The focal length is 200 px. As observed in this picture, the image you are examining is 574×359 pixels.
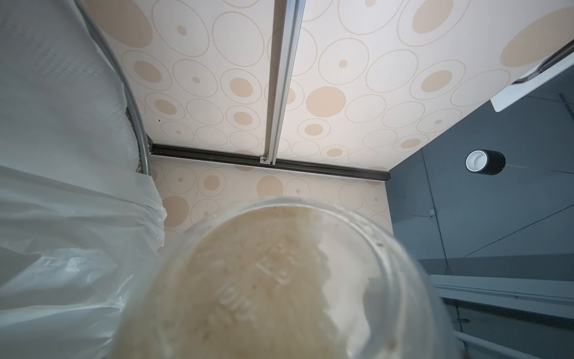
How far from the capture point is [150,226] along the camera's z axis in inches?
7.09

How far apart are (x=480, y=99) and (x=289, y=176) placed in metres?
0.602

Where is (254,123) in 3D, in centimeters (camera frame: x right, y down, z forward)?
(-9.4, -16.6, 62.9)

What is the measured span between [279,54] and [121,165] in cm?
37.4

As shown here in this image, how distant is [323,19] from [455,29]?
0.803 feet

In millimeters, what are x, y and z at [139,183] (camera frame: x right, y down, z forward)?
(-129, 3, 178)

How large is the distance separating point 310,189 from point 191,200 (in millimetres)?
453

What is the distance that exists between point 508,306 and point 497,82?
250.1cm

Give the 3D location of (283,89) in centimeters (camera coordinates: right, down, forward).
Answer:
(-0.3, -19.7, 47.0)

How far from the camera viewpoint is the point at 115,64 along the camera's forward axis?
0.133m

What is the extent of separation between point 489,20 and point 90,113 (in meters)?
0.590

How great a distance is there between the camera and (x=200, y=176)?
763mm

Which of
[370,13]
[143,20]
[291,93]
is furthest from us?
[291,93]

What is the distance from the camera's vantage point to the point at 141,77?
495 millimetres

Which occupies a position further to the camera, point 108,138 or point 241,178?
point 241,178

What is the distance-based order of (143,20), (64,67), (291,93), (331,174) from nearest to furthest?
(64,67), (143,20), (291,93), (331,174)

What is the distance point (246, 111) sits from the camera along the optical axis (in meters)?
0.585

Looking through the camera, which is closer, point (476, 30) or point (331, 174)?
point (476, 30)

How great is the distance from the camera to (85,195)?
0.535 feet

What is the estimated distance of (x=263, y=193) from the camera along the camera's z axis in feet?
2.558

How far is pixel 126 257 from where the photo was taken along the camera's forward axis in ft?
0.537

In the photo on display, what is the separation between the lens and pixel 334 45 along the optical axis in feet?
1.330

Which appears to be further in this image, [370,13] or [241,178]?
[241,178]
